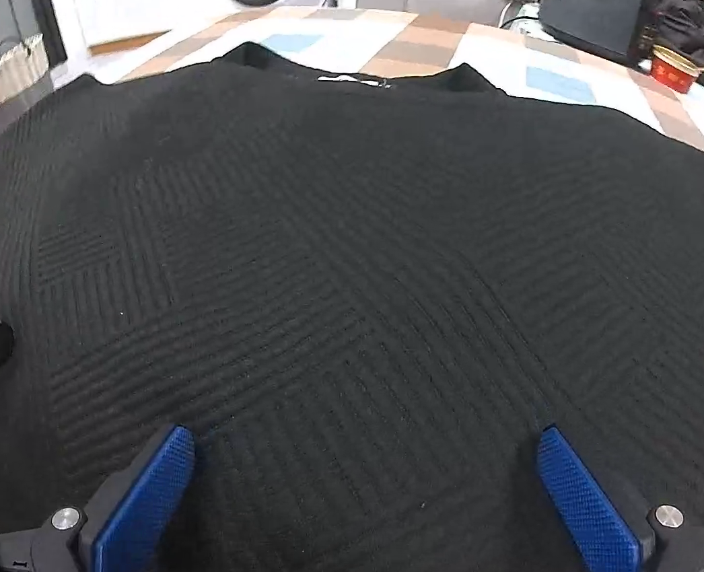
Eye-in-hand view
### Give me the range from the camera to pixel (447,271).
[A] 11.2 inches [B] 5.8 inches
B

### Along the viewing direction, how far away is pixel (523,514)?
[A] 2.4 inches [B] 5.7 inches [C] 3.7 inches
C

### How far does pixel (81,387) lie from the point of view of this shot?
[A] 8.1 inches [B] 4.9 inches [C] 13.6 inches [D] 22.7 inches
B

### how much behind pixel (608,545) is pixel (321,297)
[A] 3.3 inches [B] 1.6 inches
A

